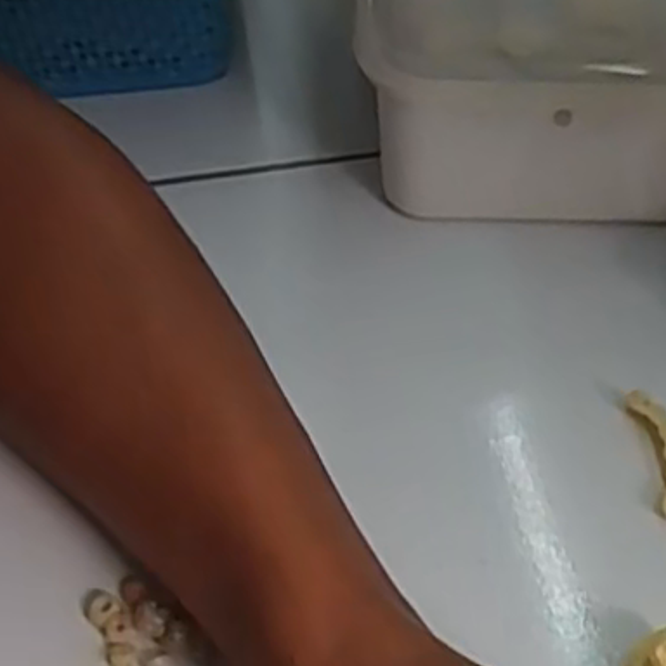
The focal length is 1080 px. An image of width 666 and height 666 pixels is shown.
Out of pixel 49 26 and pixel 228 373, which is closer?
pixel 228 373

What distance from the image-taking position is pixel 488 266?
417 mm

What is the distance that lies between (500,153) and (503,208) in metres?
0.030

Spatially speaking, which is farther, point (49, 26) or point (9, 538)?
point (49, 26)

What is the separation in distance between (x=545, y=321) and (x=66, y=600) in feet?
0.639

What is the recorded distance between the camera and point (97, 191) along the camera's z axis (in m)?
0.341

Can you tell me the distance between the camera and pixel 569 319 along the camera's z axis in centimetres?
40.1

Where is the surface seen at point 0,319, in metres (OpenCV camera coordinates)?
(-0.096, -0.003, 0.323)

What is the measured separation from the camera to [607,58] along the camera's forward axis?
35.8 centimetres

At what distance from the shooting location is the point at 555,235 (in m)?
0.420

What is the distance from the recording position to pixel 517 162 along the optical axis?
0.395 m

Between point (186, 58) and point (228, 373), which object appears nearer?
point (228, 373)

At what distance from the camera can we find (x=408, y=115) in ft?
1.246

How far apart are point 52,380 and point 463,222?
179 millimetres

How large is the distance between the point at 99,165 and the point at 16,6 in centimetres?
11.6

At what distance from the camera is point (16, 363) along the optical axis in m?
0.318

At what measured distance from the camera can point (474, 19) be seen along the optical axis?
357 millimetres

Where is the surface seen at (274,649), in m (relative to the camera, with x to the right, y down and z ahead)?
(-0.014, 0.079, 0.268)

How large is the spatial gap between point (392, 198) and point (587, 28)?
0.340ft

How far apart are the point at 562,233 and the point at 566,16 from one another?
0.094m

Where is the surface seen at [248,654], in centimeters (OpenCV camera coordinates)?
(-2.2, 8.5, 28.6)
